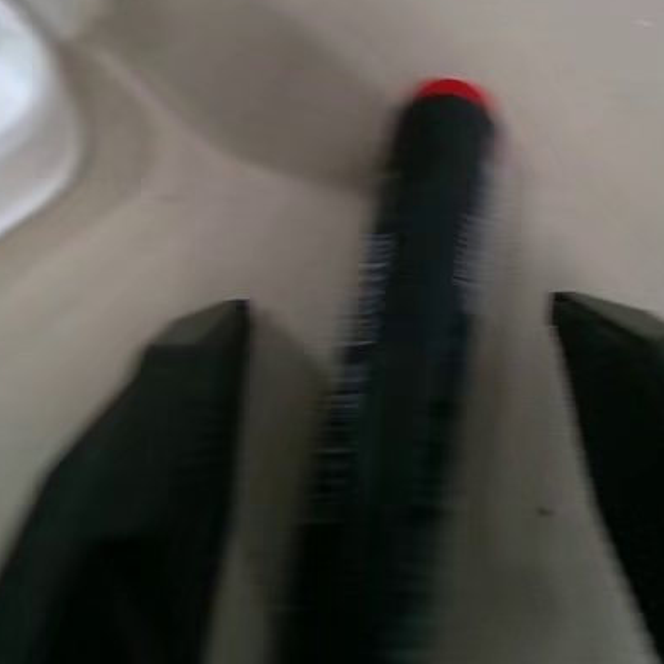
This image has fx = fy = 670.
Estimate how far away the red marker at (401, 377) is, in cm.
9.2
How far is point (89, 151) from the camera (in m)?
0.110
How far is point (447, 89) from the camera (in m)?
0.112
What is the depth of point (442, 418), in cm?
8.7
